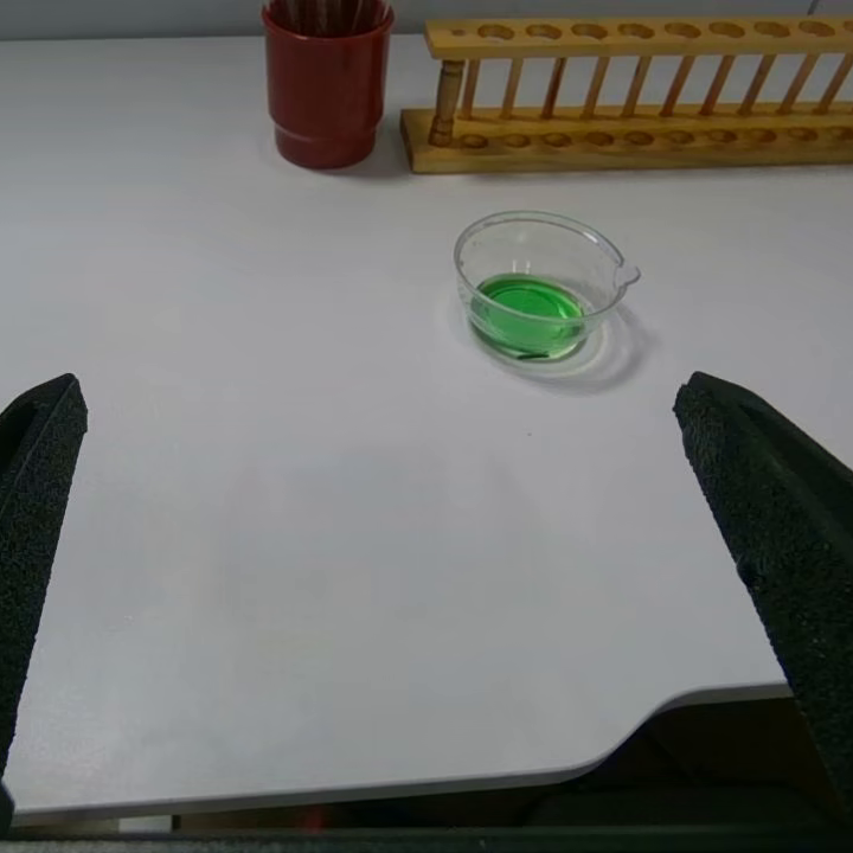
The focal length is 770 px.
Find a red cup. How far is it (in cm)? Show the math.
Position in the image: (328, 76)
Opposite edges: (267, 85), (384, 85)
Size in the image = 384 - 267 = 117 px
Actual size ~ 7.4 cm
Depth = focal length * actual size / size in the image = 770 * 7.4 / 117 = 48.7 cm
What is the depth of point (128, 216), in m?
0.467
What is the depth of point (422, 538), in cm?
32.8
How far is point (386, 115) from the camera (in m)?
0.547
